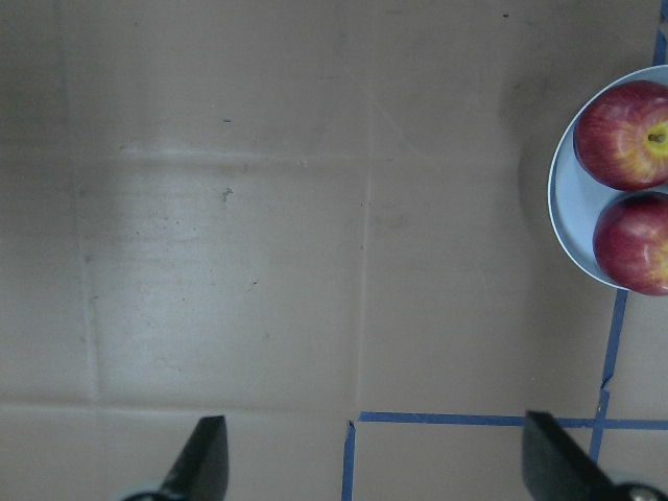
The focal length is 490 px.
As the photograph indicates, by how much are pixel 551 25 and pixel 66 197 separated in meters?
0.428

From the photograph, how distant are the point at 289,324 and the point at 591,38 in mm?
347

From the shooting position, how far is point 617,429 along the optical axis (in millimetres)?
459

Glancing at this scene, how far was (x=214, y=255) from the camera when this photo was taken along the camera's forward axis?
0.427 m

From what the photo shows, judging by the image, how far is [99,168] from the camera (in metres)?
0.412

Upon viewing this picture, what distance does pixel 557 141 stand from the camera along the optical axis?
405 millimetres

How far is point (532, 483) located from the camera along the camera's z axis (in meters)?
0.138

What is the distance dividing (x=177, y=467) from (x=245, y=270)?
0.319 m

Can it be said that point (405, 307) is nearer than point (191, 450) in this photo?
No

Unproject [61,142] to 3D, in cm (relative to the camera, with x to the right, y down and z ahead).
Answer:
(-23.2, -9.1, 40.8)

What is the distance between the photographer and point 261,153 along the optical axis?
1.343 ft

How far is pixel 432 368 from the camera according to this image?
17.63 inches

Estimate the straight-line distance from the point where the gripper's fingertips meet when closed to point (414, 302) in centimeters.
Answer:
28.1

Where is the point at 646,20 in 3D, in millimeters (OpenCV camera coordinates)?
(248, -184, 385)

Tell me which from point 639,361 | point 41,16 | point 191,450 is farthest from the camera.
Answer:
point 639,361

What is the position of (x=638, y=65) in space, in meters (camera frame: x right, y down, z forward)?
(0.245, -0.151, 0.392)

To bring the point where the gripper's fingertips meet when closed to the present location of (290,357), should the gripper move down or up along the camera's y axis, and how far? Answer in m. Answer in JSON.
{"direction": "down", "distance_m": 0.041}

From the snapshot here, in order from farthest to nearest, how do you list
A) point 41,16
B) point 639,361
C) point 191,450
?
point 639,361
point 41,16
point 191,450

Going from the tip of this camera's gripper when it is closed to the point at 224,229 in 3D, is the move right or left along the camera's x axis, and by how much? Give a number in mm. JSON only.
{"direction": "left", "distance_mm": 109}

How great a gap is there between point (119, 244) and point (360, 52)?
0.263m

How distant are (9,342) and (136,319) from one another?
0.122 meters

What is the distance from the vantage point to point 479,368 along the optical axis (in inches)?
17.62

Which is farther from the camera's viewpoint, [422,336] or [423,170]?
[422,336]

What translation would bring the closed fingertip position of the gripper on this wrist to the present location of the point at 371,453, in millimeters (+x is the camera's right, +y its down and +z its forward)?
(22, 137, 306)

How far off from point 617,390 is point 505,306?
138 millimetres

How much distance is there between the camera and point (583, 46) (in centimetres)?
39.0
